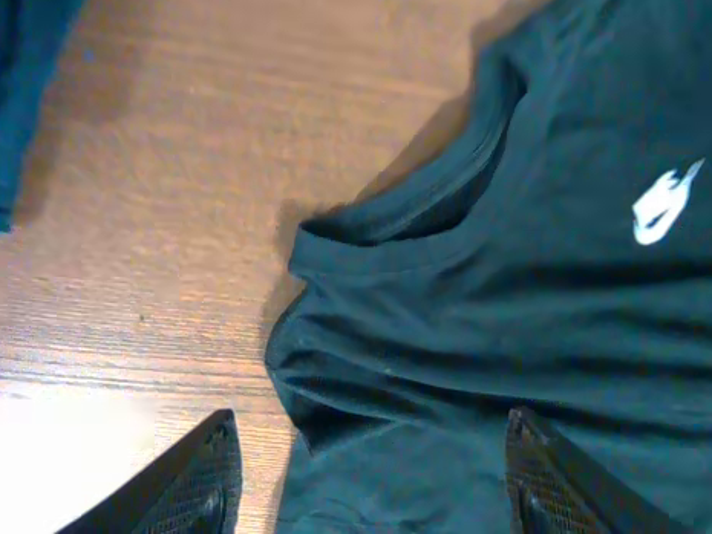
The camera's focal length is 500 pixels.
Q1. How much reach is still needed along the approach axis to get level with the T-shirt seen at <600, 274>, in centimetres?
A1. 17.9

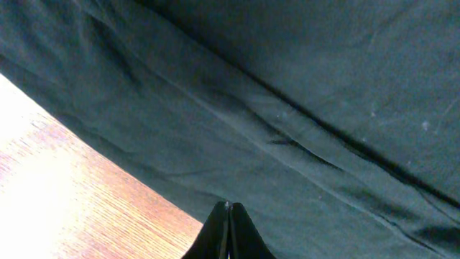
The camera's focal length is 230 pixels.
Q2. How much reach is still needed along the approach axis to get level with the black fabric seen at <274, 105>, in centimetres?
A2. 7.3

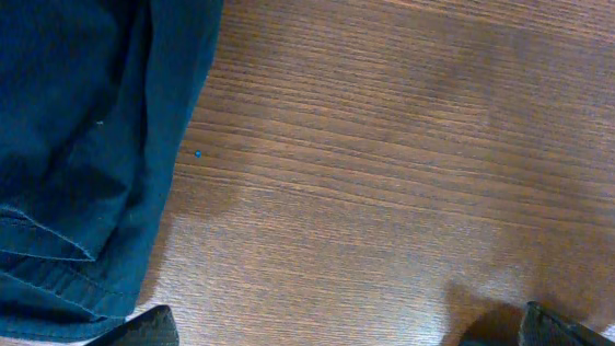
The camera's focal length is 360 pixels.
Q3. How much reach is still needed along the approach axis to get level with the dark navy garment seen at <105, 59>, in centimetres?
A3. 7.4

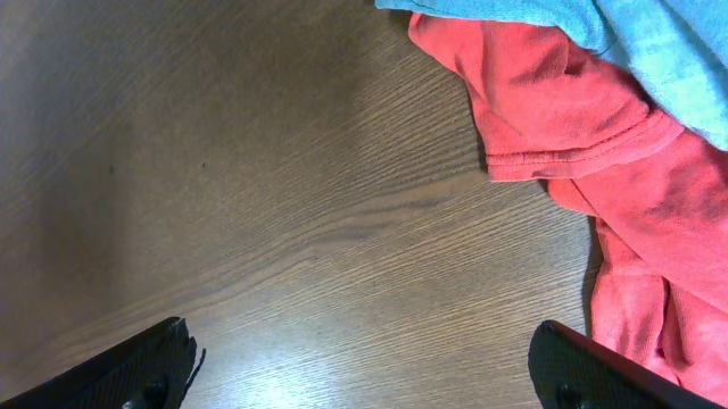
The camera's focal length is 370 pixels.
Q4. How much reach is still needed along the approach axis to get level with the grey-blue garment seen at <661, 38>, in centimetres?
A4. 8.5

